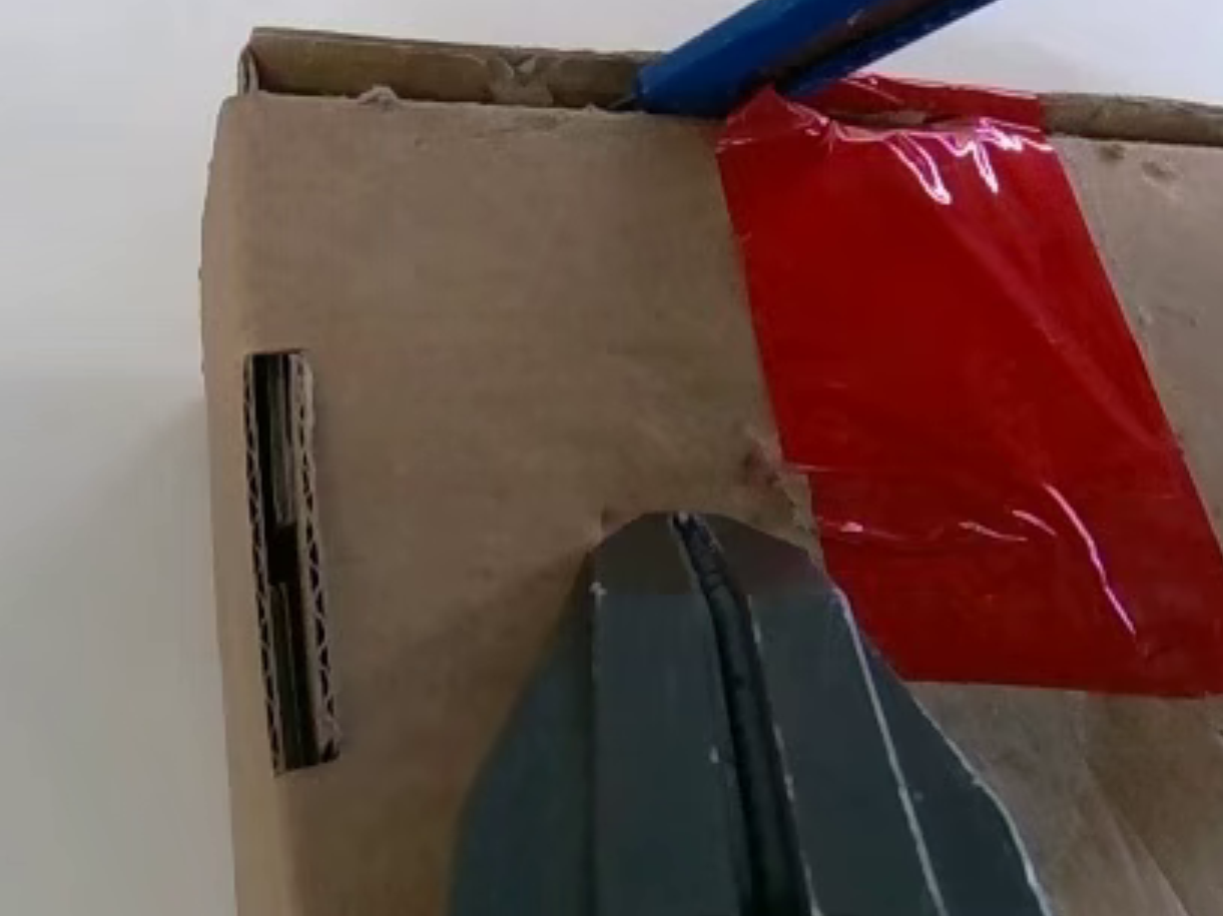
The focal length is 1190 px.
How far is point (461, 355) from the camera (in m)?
0.104
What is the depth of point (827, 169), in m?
0.123
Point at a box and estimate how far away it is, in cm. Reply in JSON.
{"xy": [482, 253], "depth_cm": 10.9}
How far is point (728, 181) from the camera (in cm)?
12.0
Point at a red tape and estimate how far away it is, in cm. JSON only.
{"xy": [1017, 539], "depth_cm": 11.2}
